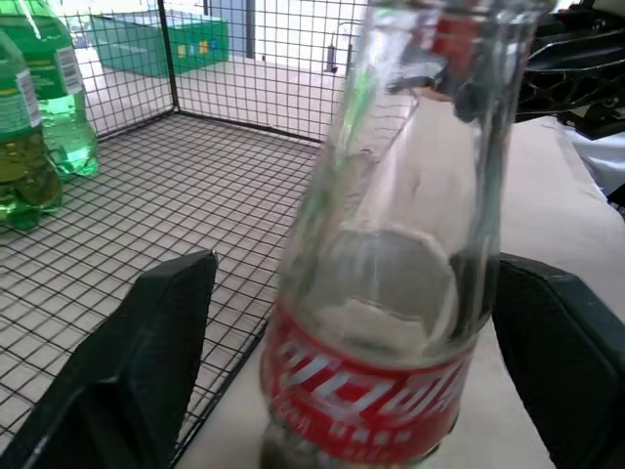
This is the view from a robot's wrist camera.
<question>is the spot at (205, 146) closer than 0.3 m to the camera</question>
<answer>No</answer>
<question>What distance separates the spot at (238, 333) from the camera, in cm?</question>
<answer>About 20.2 cm</answer>
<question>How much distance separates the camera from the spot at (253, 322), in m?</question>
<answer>About 0.209 m</answer>
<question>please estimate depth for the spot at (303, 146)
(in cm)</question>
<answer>About 41.2 cm</answer>
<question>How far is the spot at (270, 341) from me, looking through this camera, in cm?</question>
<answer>About 9.4 cm</answer>
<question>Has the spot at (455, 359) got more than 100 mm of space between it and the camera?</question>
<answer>No</answer>
